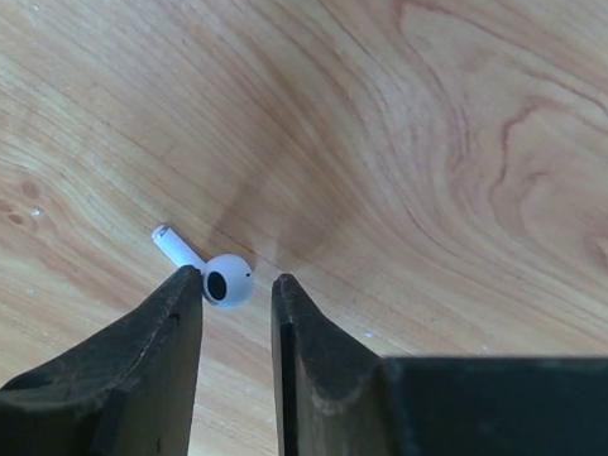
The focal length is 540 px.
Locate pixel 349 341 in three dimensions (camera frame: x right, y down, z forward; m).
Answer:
(0.008, 0.019, 0.094)

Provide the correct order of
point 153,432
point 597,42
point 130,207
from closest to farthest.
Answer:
point 153,432, point 597,42, point 130,207

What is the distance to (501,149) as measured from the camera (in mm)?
141

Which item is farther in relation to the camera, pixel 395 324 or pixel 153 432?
pixel 395 324

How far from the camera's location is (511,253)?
6.13 inches

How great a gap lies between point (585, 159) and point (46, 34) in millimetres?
139

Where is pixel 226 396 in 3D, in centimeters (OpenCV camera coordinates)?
(-2.6, 5.7, 18.3)

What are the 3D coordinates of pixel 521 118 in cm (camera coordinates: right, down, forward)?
(5.3, -2.7, 13.8)

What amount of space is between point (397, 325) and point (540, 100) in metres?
0.074

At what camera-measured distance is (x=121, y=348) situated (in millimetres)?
88

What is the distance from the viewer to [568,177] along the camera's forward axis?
0.475 feet

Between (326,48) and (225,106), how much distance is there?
1.13 inches

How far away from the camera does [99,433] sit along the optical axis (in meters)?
0.059

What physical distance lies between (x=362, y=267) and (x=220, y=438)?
0.283 feet

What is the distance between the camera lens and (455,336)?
0.170m

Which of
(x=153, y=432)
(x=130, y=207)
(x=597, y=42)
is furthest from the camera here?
(x=130, y=207)

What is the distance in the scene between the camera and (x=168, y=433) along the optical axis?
103mm

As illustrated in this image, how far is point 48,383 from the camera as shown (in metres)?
0.070

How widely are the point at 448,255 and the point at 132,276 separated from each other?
0.092 meters

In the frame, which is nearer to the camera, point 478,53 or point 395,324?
point 478,53

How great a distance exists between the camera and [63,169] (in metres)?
0.144

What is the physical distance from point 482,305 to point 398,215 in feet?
0.129
